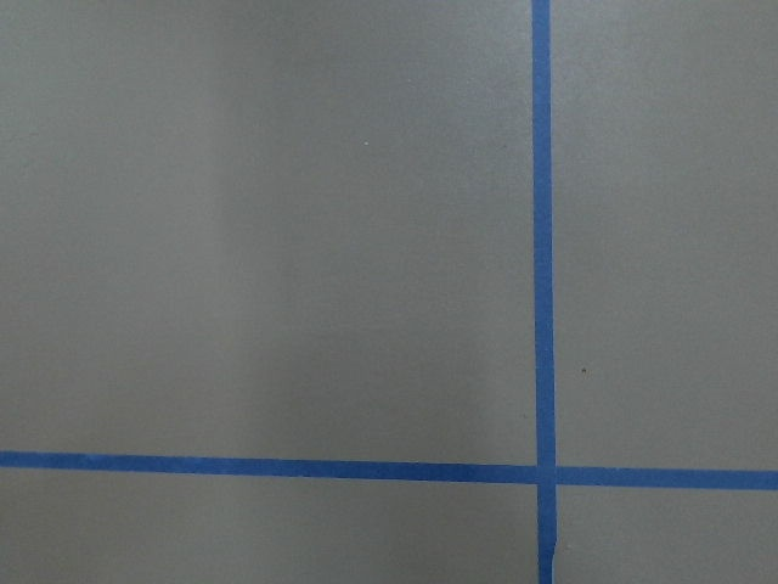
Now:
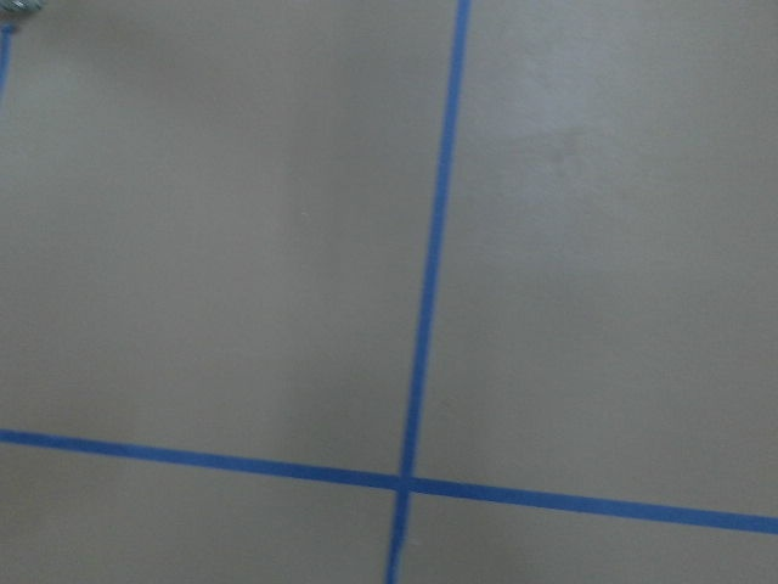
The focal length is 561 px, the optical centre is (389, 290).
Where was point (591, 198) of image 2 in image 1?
out of view
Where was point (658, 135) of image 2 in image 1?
out of view
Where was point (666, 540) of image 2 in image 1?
out of view
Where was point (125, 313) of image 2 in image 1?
[313, 349]
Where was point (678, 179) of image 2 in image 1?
out of view
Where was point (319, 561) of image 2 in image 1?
out of view
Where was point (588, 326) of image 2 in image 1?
out of view
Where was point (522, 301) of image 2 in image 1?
out of view
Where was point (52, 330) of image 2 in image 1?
[226, 380]
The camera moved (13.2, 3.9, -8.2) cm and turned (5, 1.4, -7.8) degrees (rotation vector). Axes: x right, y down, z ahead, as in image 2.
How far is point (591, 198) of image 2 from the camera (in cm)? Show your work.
In image 1: out of view, so can't triangulate
Estimated depth ≈ 38.5 cm
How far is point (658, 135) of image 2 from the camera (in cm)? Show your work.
In image 1: out of view, so can't triangulate
Estimated depth ≈ 38.7 cm
